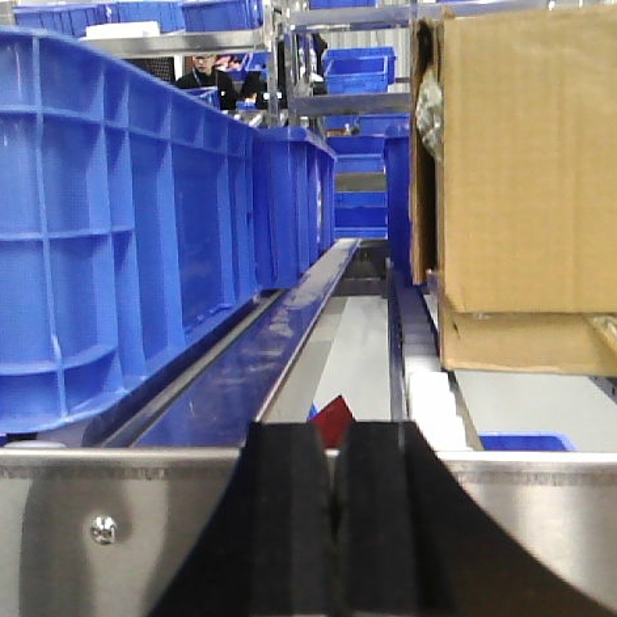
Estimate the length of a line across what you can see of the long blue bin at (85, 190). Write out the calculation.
Actual size ≈ 15.7 cm
Edges: (85, 46), (85, 417)
Apparent size = 417 − 46 = 371 px
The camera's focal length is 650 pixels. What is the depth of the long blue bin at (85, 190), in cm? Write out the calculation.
Distance = focal length × actual size / apparent size = 650 × 15.7 / 371 = 27.5 cm
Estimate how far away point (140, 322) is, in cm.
33.1
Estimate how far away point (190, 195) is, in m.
0.435
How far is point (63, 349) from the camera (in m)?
0.279
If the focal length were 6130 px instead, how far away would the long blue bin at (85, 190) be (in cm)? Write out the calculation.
Distance = focal length × actual size / apparent size = 6130 × 15.7 / 371 = 259.4 cm
